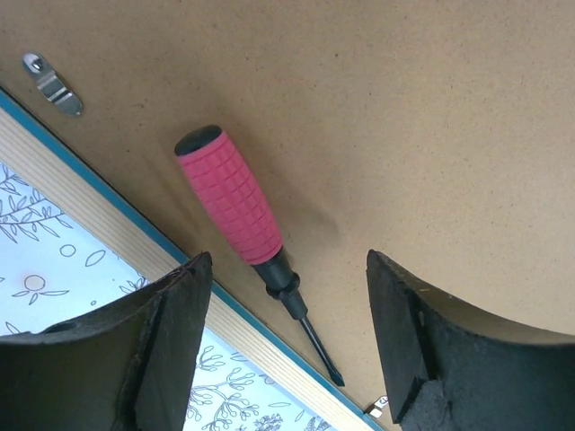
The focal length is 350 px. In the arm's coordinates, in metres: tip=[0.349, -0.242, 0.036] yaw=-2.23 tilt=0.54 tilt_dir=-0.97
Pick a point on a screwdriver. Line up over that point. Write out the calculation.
Screwdriver: at (225, 184)
Where the gripper would land: (287, 260)
Offset right in the picture ≈ -0.024 m
Offset up in the picture ≈ 0.038 m
Picture right, in the arm's axes = (cos(yaw), sin(yaw)) = (cos(-2.23), sin(-2.23)) = (-0.612, -0.790)
Picture up, in the arm's axes = (-sin(yaw), cos(yaw)) = (0.790, -0.612)
Move = offset right × picture right + offset up × picture up = -0.024 × (-0.612, -0.790) + 0.038 × (0.790, -0.612) = (0.045, -0.004) m
Target = tip + move = (0.349, -0.242) + (0.045, -0.004) = (0.394, -0.246) m
Length of the move = √(0.045² + (-0.004)²) = 0.045 m
Already lined up (within 0.02 m)? 0.045 ≥ 0.02, so no
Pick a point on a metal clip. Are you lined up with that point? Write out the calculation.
Metal clip: at (50, 85)
Where the gripper would land: (287, 260)
Offset right in the picture ≈ -0.082 m
Offset up in the picture ≈ 0.071 m
Picture right, in the arm's axes = (cos(yaw), sin(yaw)) = (cos(-2.23), sin(-2.23)) = (-0.612, -0.790)
Picture up, in the arm's axes = (-sin(yaw), cos(yaw)) = (0.790, -0.612)
Move = offset right × picture right + offset up × picture up = -0.082 × (-0.612, -0.790) + 0.071 × (0.790, -0.612) = (0.106, 0.021) m
Target = tip + move = (0.349, -0.242) + (0.106, 0.021) = (0.455, -0.221) m
Length of the move = √(0.106² + 0.021²) = 0.108 m
Lined up (within 0.02 m)? 0.108 ≥ 0.02, so no
